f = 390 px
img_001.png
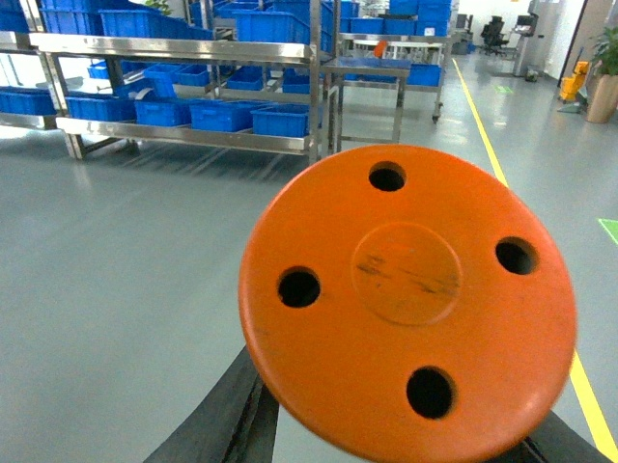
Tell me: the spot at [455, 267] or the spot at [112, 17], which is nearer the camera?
spot at [455, 267]
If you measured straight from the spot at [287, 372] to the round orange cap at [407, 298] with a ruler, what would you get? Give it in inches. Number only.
1.1
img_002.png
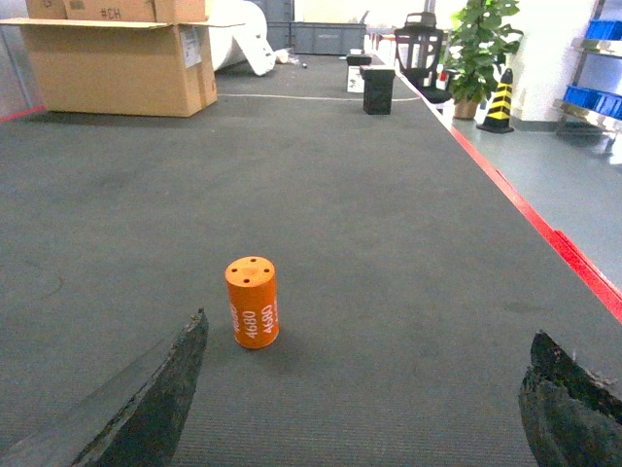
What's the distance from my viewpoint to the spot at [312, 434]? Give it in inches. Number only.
12.3
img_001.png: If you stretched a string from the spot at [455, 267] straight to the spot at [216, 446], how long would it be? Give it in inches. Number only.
2.2
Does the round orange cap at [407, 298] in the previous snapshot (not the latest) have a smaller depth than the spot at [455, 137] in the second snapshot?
yes
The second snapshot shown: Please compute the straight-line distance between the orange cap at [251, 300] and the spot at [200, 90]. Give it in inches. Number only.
42.2
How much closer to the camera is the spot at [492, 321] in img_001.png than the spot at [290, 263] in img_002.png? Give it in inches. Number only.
17.2
